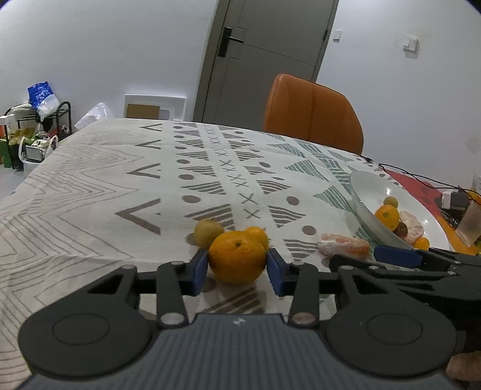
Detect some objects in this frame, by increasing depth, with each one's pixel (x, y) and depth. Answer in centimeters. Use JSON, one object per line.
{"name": "brown round fruit", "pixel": [206, 231], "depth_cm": 17.7}
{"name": "peeled tangerine segment", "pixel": [329, 244], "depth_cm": 21.0}
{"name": "brown round fruit", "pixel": [401, 231], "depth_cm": 24.9}
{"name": "peeled tangerine segment", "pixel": [415, 230], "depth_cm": 25.7}
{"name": "brown round fruit", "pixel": [392, 200], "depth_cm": 31.4}
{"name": "white bowl", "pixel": [370, 190], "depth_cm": 33.3}
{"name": "brown leather chair", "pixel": [296, 107], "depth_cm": 71.0}
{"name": "white plastic bag", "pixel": [100, 111], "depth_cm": 119.0}
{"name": "white light switch", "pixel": [337, 34], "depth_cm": 122.2}
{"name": "gray door", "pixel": [273, 37], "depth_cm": 129.2}
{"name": "brown cardboard box", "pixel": [133, 111], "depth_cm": 136.6}

